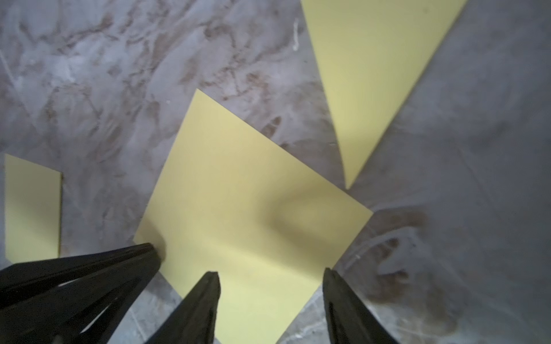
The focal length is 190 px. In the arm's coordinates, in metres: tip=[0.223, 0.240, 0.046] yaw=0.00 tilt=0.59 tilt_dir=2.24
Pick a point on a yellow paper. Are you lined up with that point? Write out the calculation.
Yellow paper: pixel (245, 215)
Where the gripper would land: (292, 253)
Offset right in the picture ≈ -0.034 m
Offset up in the picture ≈ 0.020 m
Picture right, in the arm's axes = (cos(yaw), sin(yaw)) = (cos(0.00), sin(0.00)) = (1.000, 0.000)
Picture up, in the arm's axes = (-sin(yaw), cos(yaw)) = (0.000, 1.000)
Move = offset right · picture right + offset up · picture up = -0.034 · (1.000, 0.000) + 0.020 · (0.000, 1.000) = (-0.034, 0.020) m
Goal = tip + move = (0.223, 0.240) + (-0.034, 0.020) = (0.189, 0.260) m
Distance to move = √((-0.034)² + 0.020²) = 0.039 m
Lined up (within 0.02 m)? 0.039 ≥ 0.02, so no
